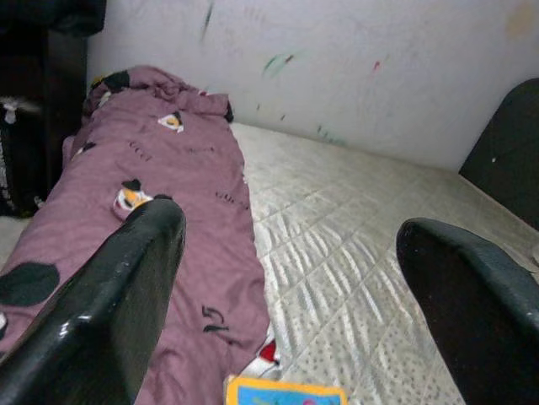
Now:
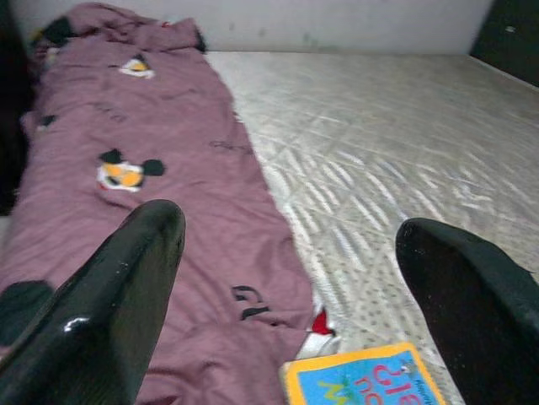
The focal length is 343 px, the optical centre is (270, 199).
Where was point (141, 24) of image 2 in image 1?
[185, 89]
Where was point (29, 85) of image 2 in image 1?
[81, 117]
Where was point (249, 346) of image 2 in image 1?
[204, 350]
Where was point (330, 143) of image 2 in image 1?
[317, 216]
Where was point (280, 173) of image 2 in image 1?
[268, 231]
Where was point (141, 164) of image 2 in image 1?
[153, 195]
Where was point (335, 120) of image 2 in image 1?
[327, 199]
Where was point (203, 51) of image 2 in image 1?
[230, 120]
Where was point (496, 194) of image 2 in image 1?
hidden
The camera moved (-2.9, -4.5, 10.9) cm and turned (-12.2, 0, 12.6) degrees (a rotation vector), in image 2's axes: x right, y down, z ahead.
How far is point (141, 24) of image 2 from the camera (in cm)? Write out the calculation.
Match in image 1: (185, 89)
Lens distortion: small
With the camera's turn undone = (185, 89) rotated by (12.2, 0, -12.6) degrees = (145, 26)
Disparity in x = 145 − 141 = 4 px, too small to triangulate
Estimated depth ≈ 108.6 cm
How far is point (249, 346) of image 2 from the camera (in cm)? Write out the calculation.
Match in image 1: (204, 350)
Lens distortion: small
With the camera's turn undone = (204, 350) rotated by (12.2, 0, -12.6) degrees = (233, 279)
Disparity in y = 279 − 346 = -67 px
Pixels from centre = 279 − 199 = 80 px
Depth = (focal length × move down − pixels from centre × move ahead) / disparity = (343 × (-4.5) − 80 × 10.9) / (-67) = (-1543.5 − 872) / (-67) = -2415.5 / (-67) = 36.1 cm
